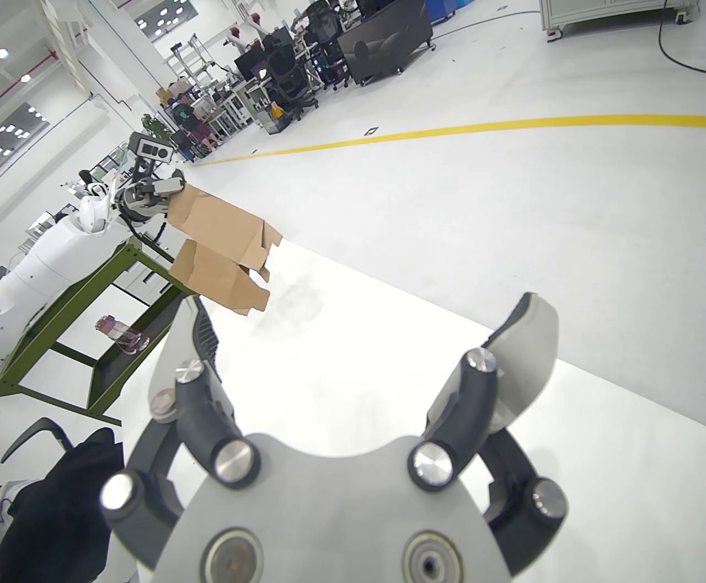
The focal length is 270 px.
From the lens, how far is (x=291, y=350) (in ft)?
1.514

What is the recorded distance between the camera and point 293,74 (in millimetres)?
2666

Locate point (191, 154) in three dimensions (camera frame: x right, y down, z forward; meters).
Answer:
(-2.071, -1.616, 3.399)

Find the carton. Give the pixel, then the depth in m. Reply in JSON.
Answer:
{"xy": [224, 248], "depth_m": 0.423}

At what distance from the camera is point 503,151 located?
1.435 meters

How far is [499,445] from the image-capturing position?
0.076 meters

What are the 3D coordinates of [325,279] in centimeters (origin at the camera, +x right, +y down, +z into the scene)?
(-4.4, 0.5, 52.9)

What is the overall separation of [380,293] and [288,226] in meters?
1.574

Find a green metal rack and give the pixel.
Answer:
(83, 330)

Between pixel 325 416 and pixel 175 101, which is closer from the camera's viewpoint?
pixel 325 416

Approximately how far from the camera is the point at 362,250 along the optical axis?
1448 millimetres

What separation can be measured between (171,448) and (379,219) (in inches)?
61.01

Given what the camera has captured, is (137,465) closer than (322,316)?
Yes

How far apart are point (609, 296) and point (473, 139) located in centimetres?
125.5

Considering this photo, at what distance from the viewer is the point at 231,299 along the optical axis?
1.441ft

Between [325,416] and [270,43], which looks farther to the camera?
[270,43]

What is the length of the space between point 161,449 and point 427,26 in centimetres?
354.0

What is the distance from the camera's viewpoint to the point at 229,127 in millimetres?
3429

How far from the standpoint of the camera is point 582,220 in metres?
0.986
